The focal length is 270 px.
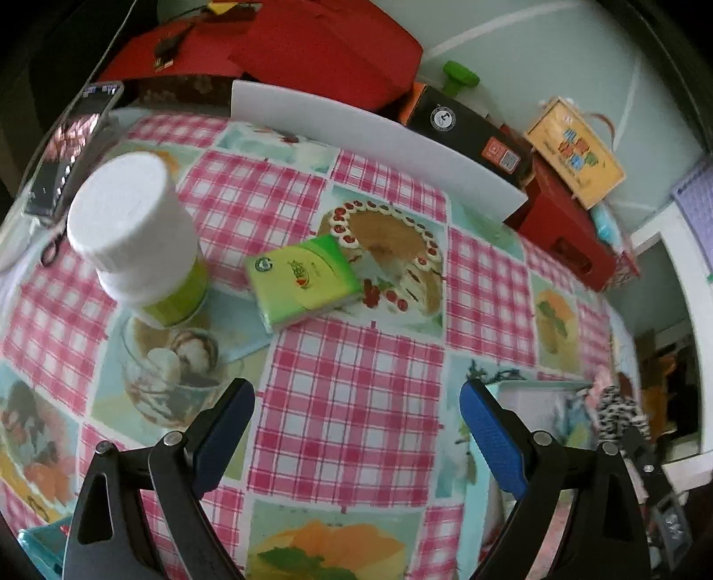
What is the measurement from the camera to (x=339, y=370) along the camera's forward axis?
178mm

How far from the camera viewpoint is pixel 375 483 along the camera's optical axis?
15.4 centimetres

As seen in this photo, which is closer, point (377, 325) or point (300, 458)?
point (300, 458)

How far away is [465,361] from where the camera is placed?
21.1 centimetres

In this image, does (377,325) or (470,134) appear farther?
(470,134)

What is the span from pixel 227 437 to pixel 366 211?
207 millimetres

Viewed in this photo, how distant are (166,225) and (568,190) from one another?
2.136ft

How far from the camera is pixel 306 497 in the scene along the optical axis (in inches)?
5.43

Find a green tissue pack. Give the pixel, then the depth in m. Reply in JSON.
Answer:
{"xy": [305, 281], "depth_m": 0.166}

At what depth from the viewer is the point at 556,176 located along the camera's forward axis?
0.411 m

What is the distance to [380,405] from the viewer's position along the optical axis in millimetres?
177

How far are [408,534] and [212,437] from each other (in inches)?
6.43

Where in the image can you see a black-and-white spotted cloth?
(617,413)

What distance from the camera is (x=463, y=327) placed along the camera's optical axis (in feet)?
0.730

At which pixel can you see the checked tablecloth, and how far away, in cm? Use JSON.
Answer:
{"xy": [348, 402], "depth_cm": 17.1}

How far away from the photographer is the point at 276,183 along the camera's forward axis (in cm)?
21.4

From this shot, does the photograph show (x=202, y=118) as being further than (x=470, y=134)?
No

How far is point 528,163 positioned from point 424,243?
0.751ft

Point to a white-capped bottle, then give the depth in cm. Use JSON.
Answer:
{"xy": [138, 237], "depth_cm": 7.2}

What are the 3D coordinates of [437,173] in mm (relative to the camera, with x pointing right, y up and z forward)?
(103, 167, 304)

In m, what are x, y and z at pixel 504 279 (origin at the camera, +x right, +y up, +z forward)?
(0.162, 0.030, 0.266)
